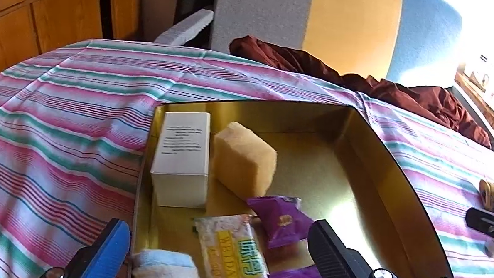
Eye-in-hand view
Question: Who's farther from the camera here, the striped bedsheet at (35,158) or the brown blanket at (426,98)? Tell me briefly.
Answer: The brown blanket is more distant.

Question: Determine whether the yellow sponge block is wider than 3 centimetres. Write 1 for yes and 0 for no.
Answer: 1

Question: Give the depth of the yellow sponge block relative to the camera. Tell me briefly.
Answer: 24.1 centimetres.

